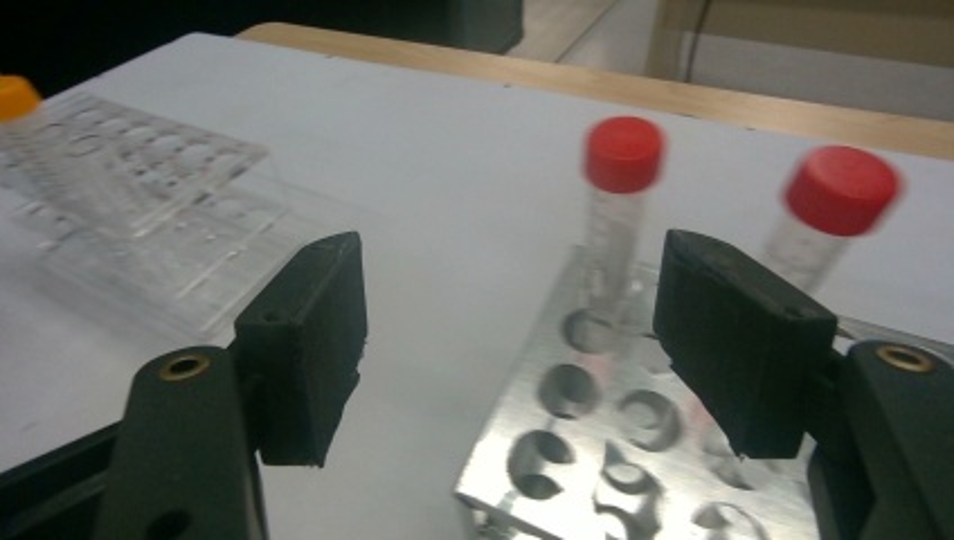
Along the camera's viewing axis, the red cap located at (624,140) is 13 centimeters out.
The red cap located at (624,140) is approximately 2 centimeters in width.
